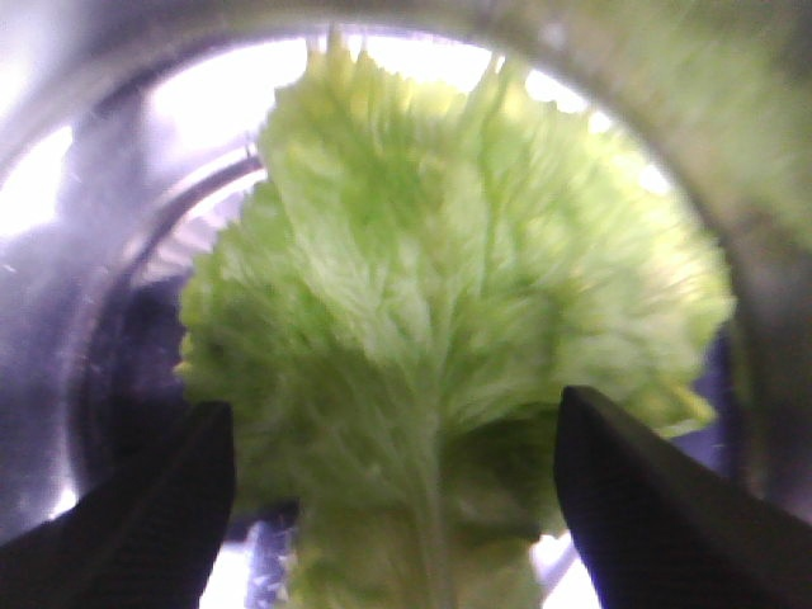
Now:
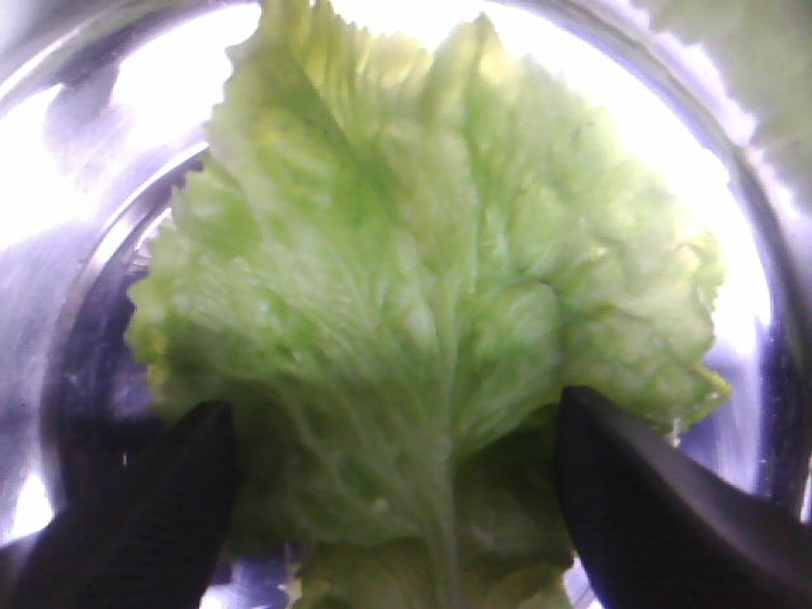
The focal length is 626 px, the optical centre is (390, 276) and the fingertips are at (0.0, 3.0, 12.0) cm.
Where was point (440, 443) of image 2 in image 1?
[429, 419]
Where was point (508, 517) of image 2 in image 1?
[489, 492]
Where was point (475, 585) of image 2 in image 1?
[455, 551]
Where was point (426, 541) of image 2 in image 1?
[413, 507]
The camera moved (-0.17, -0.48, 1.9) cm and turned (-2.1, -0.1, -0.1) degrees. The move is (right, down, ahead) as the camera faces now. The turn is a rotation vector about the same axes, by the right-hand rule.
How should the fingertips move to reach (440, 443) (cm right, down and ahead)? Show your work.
In image 1: (429, 419)
Lens distortion: small
Without the rotation = (429, 419) rotated by (2.1, 0.1, 0.1) degrees = (430, 395)
Disparity in y = 395 - 443 = -48 px
Pixels from centre = 395 - 276 = 119 px
Depth = (focal length * move down - pixels from centre * move ahead) / disparity = (626 * (-0.48) - 119 * 1.9) / (-48) = (-300.48 - 226.1) / (-48) = -526.58 / (-48) = 11.0 cm
Right of the camera = (x - centre x) * depth / focal length = (440 - 390) * 11.0 / 626 = 0.9 cm
Down from the camera = (y - centre y) * depth / focal length = (443 - 276) * 11.0 / 626 = 2.9 cm
Offset = (right, down, depth) - fingertips = (0.9, 2.9, 11.0) - (0.0, 3.0, 12.0) = (0.9, -0.1, -1.0) cm
Is that point where the fingertips would close? yes
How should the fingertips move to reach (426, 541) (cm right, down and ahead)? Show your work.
In image 1: (413, 507)
Lens distortion: small
Without the rotation = (413, 507) rotated by (2.1, 0.1, 0.1) degrees = (413, 481)
Disparity in y = 481 - 541 = -60 px
Pixels from centre = 481 - 276 = 205 px
Depth = (focal length * move down - pixels from centre * move ahead) / disparity = (626 * (-0.48) - 205 * 1.9) / (-60) = (-300.48 - 389.5) / (-60) = -689.98 / (-60) = 11.5 cm
Right of the camera = (x - centre x) * depth / focal length = (426 - 390) * 11.5 / 626 = 0.7 cm
Down from the camera = (y - centre y) * depth / focal length = (541 - 276) * 11.5 / 626 = 4.9 cm
Offset = (right, down, depth) - fingertips = (0.7, 4.9, 11.5) - (0.0, 3.0, 12.0) = (0.7, 1.9, -0.5) cm
Is that point where the fingertips would close? maybe
